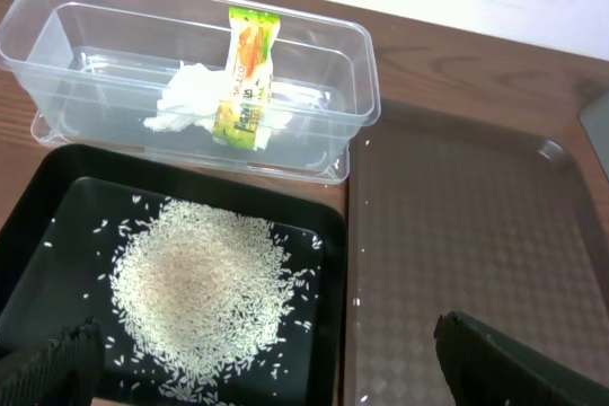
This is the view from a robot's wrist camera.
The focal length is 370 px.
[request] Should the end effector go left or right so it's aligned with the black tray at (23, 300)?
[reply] left
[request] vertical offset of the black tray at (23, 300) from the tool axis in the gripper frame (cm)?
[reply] 12.8 down
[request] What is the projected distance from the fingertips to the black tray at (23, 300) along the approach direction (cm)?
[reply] 15.9
